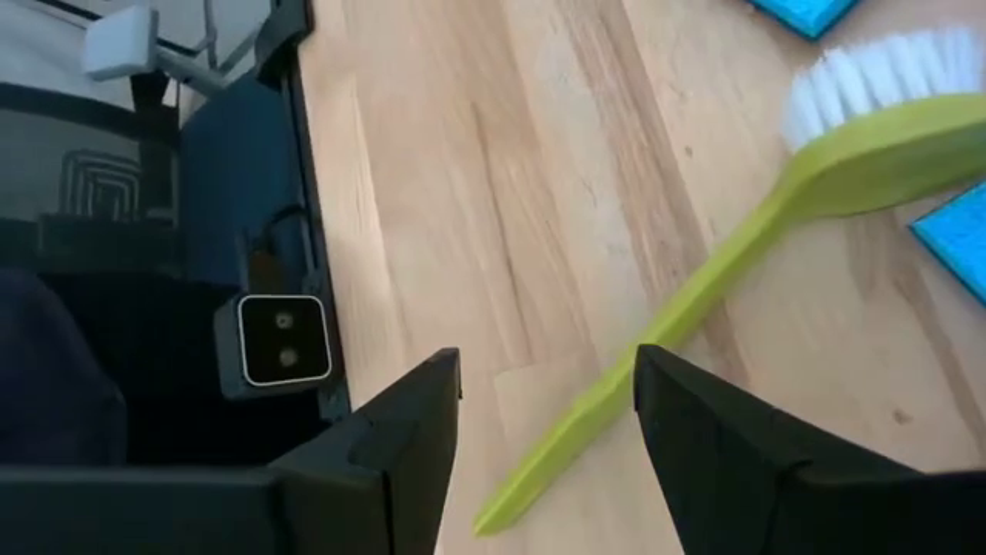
**Operator check: the yellow-green brush at <885, 128> left or right of TCP?**
Right.

**Where along the depth axis is the yellow-green brush at <885, 128>, counting from the camera (m)?**
0.10 meters.

**What lateral correction lines the TCP up with the blue sponge at <949, 230> (m)?**
Right 0.09 meters.

**What forward distance along the tool axis separates the fingertips from the blue sponge at <949, 230> (m)?**
0.01 meters.

